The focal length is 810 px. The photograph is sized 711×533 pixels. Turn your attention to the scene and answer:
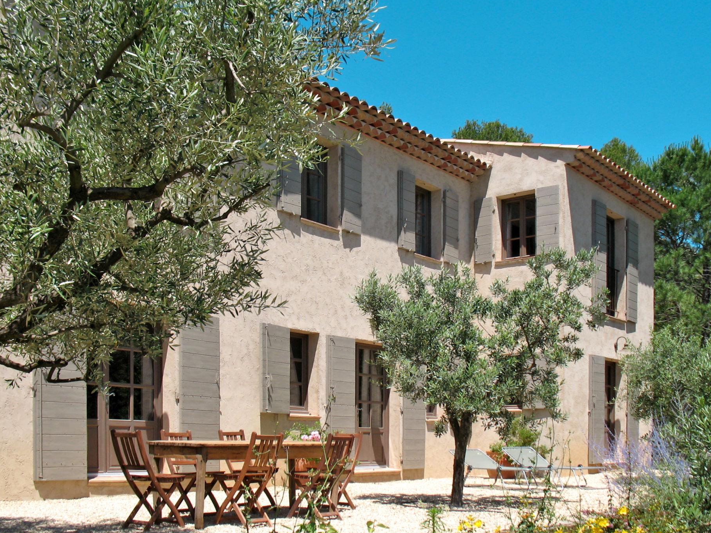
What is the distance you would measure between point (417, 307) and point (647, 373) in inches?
273

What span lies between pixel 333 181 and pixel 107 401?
450 cm

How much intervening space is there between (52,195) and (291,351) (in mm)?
6745

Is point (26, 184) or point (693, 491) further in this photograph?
point (693, 491)

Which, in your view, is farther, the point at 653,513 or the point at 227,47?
the point at 653,513

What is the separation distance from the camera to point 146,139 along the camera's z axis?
4.08 m

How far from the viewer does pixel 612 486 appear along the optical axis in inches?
401

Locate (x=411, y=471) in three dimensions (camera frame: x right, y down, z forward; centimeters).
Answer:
(84, 309, 1221)

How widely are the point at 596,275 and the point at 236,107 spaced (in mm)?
11327

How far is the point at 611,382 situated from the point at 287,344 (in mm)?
8039

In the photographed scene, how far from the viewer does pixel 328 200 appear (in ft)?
37.8

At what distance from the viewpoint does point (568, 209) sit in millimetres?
13697

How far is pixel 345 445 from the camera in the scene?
7.46 meters

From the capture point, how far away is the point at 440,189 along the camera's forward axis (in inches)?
535

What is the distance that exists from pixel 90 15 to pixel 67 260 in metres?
1.21

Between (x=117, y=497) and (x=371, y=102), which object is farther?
(x=371, y=102)

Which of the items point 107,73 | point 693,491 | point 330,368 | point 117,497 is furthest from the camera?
point 330,368

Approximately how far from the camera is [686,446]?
216 inches

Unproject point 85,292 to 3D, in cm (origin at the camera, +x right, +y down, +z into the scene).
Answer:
(-131, 13, 393)

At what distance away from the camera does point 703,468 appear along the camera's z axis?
5.31m

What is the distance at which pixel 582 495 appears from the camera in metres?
10.3

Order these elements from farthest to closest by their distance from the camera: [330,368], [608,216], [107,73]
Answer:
1. [608,216]
2. [330,368]
3. [107,73]

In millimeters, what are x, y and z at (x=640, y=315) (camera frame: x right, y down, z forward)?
(5795, 1001, 16537)
